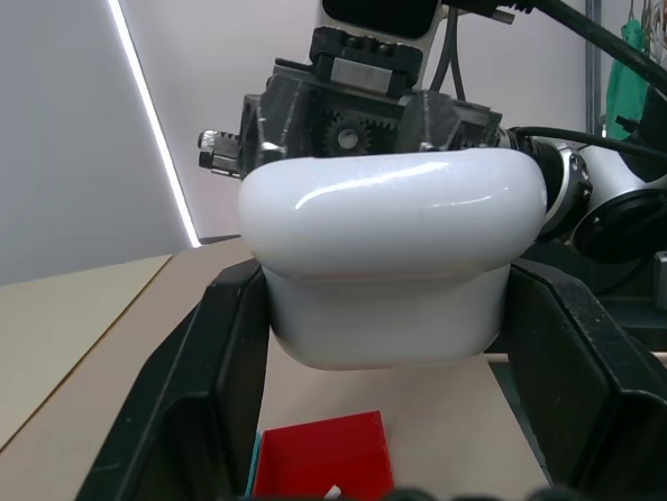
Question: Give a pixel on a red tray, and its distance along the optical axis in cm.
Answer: (323, 466), 26 centimetres

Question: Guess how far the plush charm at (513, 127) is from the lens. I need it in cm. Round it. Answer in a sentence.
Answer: I can't find the plush charm in this picture.

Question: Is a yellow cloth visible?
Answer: No.

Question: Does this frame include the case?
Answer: Yes.

